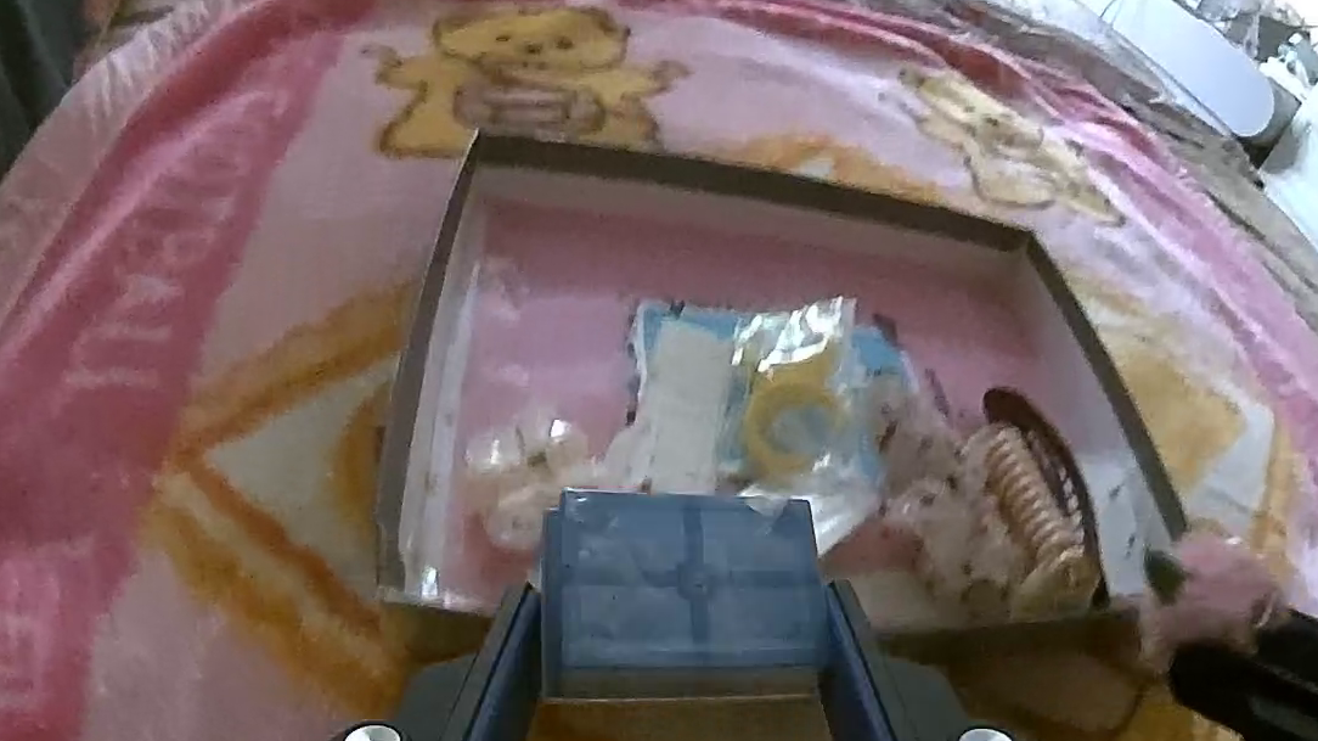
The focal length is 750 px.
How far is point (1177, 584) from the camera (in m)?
0.137
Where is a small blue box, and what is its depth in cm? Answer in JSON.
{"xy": [665, 595], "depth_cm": 10.5}
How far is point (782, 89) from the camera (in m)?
0.490
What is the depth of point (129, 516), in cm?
20.6
